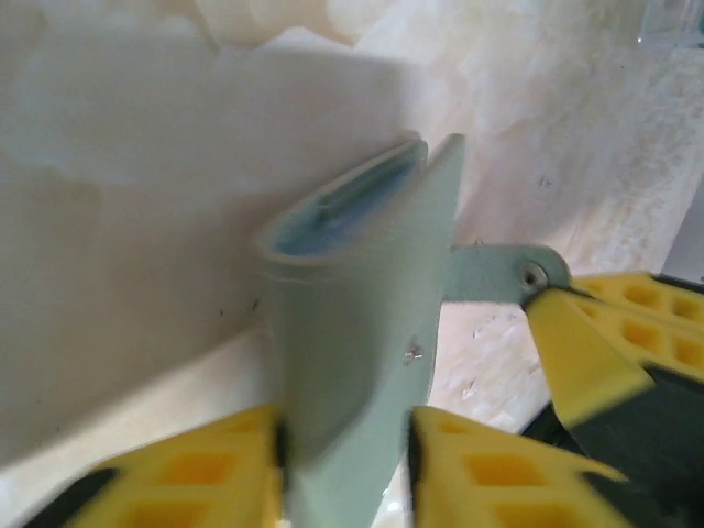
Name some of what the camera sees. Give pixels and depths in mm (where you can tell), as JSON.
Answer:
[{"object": "credit card", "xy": [350, 207], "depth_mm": 112}, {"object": "card holder", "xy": [363, 308]}]

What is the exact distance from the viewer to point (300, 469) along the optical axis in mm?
85

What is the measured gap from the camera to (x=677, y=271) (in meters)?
0.591

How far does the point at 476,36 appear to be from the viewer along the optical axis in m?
0.128

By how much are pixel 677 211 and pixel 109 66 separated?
0.566 metres

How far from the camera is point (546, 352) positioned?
0.140 meters

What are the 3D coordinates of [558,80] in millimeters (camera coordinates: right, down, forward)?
(86, -75, 173)

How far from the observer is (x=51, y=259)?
0.243 feet

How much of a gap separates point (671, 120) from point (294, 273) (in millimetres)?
362

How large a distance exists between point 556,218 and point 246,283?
18.5 centimetres

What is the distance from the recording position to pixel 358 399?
0.090 metres

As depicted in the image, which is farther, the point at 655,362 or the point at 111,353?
the point at 655,362

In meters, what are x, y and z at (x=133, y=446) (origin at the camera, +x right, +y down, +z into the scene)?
(-0.049, 0.042, 0.100)

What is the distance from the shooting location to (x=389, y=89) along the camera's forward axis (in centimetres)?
11.3

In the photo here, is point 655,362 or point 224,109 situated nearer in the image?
point 224,109

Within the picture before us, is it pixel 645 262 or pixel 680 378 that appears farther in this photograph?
pixel 645 262

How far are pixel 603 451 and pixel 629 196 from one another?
247 mm

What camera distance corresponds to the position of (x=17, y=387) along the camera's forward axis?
78mm
